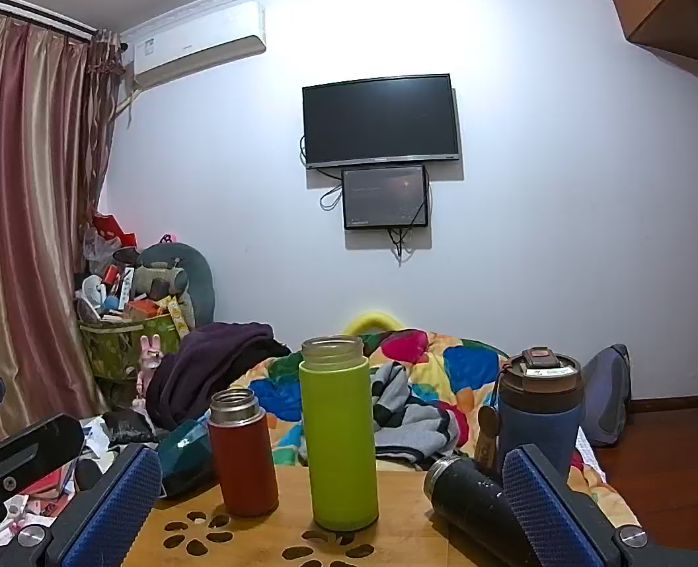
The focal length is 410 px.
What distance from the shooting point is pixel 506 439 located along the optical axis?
0.330 metres

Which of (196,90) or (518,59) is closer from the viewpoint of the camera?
(518,59)

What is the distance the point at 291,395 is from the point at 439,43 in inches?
72.74

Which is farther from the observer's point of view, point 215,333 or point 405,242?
point 405,242

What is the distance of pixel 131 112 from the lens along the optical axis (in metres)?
2.200

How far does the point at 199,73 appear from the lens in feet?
6.838

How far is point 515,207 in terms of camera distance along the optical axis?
6.017 feet

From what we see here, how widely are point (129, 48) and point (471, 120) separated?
7.213 ft

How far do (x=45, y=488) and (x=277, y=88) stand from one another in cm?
205.2

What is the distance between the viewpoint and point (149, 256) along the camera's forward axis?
211.6 centimetres

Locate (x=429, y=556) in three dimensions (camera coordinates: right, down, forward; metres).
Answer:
(0.073, 0.229, 0.285)

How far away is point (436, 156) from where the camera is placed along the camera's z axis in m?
1.838

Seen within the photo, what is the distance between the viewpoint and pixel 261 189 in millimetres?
2076

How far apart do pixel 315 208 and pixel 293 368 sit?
1181mm

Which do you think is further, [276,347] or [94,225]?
[94,225]

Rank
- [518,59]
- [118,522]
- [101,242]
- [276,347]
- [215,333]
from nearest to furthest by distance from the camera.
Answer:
[118,522]
[215,333]
[276,347]
[518,59]
[101,242]

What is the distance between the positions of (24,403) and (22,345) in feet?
0.899

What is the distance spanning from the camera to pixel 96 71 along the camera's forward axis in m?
1.943

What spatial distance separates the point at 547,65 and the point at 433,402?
182.5 centimetres

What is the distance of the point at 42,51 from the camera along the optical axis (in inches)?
60.27

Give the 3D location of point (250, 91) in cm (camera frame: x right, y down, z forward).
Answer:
(-51.9, -107.2, 203.3)

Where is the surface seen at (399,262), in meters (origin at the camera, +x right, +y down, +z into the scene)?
(0.246, -0.103, 1.983)

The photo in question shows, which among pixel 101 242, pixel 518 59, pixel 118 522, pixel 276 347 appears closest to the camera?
pixel 118 522
